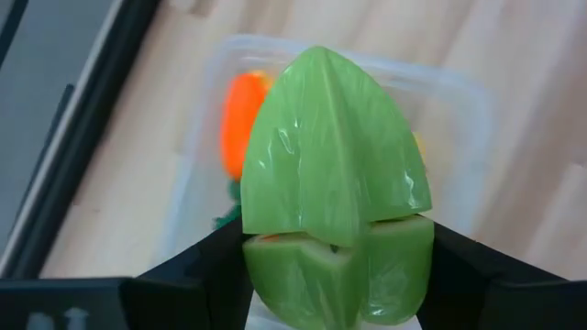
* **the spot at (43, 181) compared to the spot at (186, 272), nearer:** The spot at (186, 272).
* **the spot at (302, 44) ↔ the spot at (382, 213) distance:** 8.1 in.
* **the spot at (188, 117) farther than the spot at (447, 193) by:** 1.4 in.
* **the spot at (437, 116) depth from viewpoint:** 8.9 in.
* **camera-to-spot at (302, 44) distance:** 9.7 in.
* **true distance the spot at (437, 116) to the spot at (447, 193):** 2.3 in.
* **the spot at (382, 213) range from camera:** 2.9 in.
